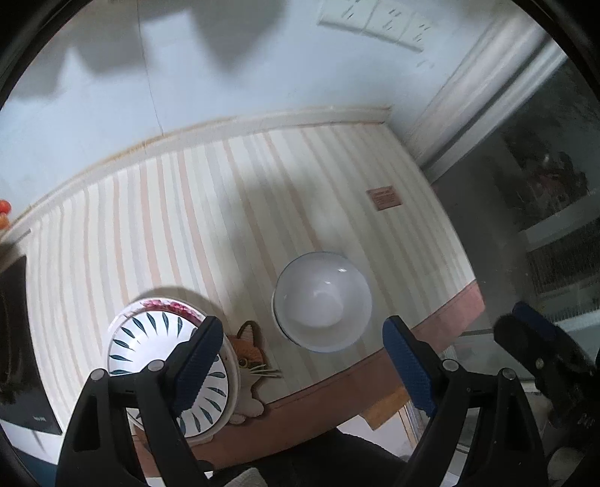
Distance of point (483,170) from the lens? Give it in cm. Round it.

About 44 centimetres from the camera.

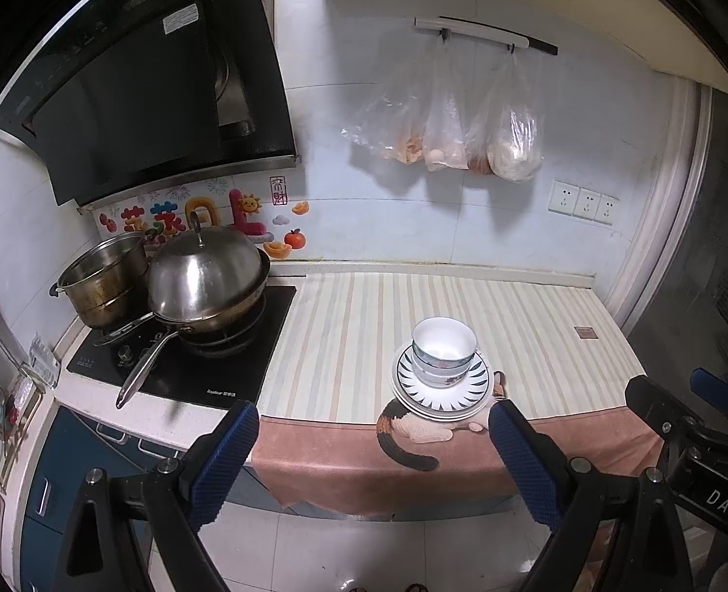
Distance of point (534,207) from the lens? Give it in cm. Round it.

About 70 centimetres from the camera.

